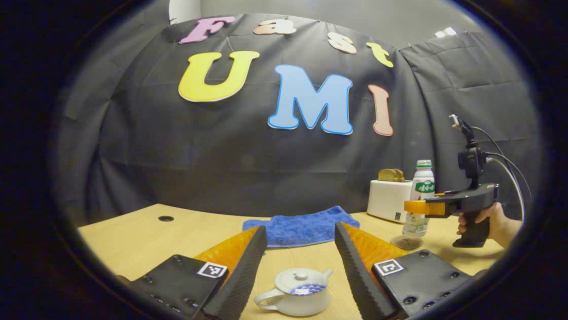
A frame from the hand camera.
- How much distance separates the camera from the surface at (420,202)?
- 21.3 cm
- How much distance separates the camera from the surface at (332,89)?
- 62.7 cm
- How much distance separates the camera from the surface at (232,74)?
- 57.3 cm
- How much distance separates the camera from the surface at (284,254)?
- 32.1 cm
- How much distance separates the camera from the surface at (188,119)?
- 55.1 cm
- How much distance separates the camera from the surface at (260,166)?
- 58.7 cm
